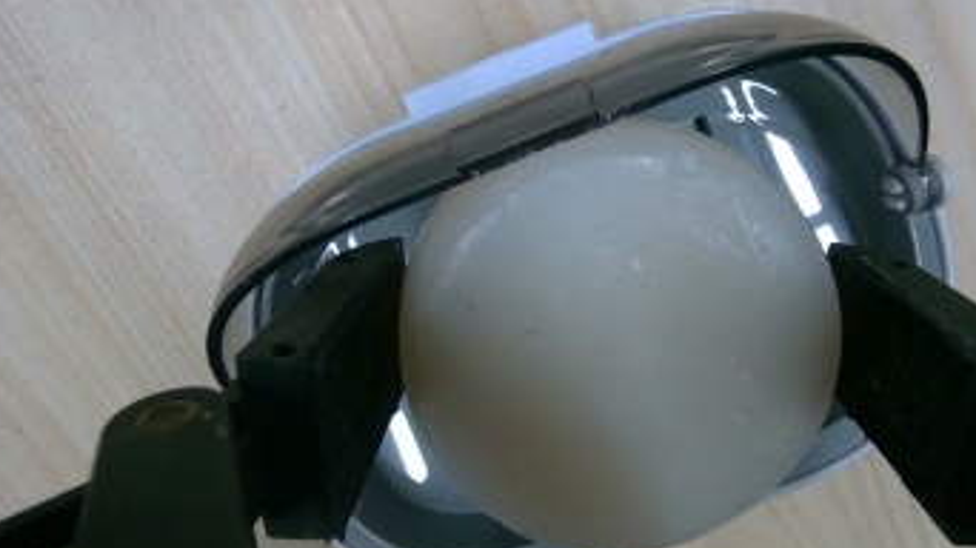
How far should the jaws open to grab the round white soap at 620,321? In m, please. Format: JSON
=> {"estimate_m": 0.057}
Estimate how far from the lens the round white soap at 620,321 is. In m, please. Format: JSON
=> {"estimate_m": 0.076}
